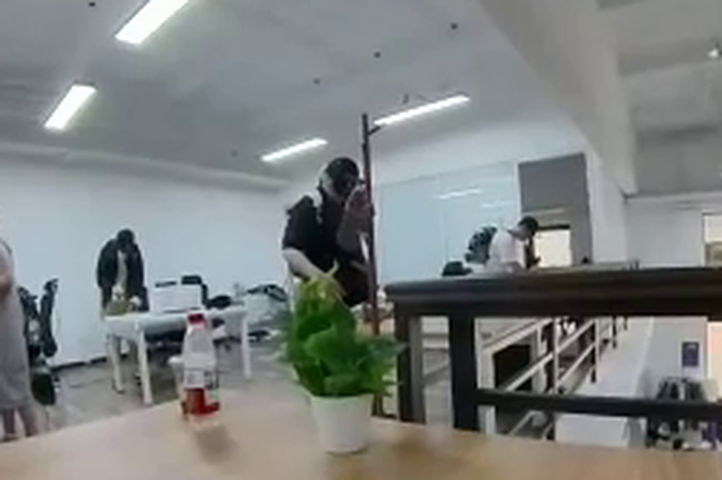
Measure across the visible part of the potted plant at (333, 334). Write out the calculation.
Real size ≈ 21.9 cm
Edges: (311, 283), (370, 418)
Size in the image = √((370 − 311)² + (418 − 283)²) = 147 px
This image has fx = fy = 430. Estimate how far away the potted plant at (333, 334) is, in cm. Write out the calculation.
Depth = focal length × real size / size in the image = 430 × 21.9 / 147 = 64.1 cm
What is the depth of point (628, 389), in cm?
260.8
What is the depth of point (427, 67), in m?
4.924
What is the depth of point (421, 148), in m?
5.471
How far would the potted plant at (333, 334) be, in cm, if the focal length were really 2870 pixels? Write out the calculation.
Depth = focal length × real size / size in the image = 2870 × 21.9 / 147 = 427.6 cm
